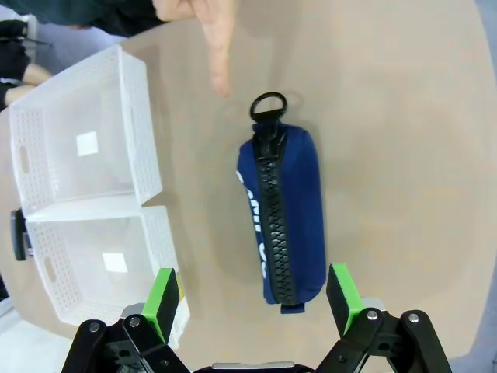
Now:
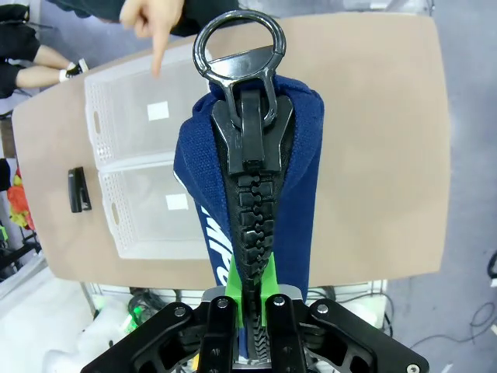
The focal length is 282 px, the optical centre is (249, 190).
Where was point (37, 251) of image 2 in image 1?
hidden
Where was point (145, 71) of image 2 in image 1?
[74, 92]
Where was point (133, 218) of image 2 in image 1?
[75, 274]
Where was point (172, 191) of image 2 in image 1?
[108, 249]
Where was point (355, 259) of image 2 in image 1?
hidden
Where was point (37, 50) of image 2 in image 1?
[25, 68]
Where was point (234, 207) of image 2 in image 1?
on the gripper
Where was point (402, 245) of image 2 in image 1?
hidden
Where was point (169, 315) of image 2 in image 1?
on the gripper
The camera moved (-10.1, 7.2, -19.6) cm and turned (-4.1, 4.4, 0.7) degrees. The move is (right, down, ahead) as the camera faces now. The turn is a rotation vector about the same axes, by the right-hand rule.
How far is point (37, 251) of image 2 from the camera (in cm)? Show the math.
Same point in image 1: hidden, so can't triangulate
Depth ≈ 194.6 cm
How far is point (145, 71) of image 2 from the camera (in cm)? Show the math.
Same point in image 1: (74, 92)
Lens distortion: too large to triangulate
Depth ≈ 55.5 cm
